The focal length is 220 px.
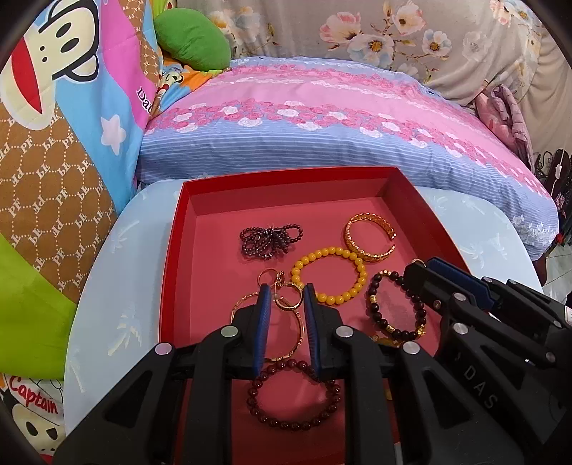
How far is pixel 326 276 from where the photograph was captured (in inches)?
7.59

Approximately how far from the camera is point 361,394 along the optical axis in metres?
0.05

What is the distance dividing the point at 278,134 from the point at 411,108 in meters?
0.45

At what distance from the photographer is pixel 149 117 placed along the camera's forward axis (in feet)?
1.01

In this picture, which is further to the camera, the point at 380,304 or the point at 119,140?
the point at 119,140

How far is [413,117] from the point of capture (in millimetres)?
411

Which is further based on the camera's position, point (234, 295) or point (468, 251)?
point (468, 251)

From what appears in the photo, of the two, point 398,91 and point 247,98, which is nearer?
point 247,98

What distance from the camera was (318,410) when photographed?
12.0 centimetres

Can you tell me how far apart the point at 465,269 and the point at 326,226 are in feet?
0.48

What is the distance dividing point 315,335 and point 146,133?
1.299 feet

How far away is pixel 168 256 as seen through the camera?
0.471 ft

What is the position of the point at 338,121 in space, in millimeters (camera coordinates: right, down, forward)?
(88, -188, 332)

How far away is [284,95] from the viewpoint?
40.9 cm

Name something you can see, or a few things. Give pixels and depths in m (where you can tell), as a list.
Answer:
- yellow bead bracelet (329, 275)
- green cushion (193, 36)
- small gold hoop earring (287, 300)
- dark red bead bracelet (293, 393)
- thin gold bangle (300, 328)
- red tray (171, 258): 0.149 m

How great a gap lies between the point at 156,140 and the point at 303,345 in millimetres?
349

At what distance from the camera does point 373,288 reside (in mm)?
178

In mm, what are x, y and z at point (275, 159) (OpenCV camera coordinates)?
(-15, -106, 306)
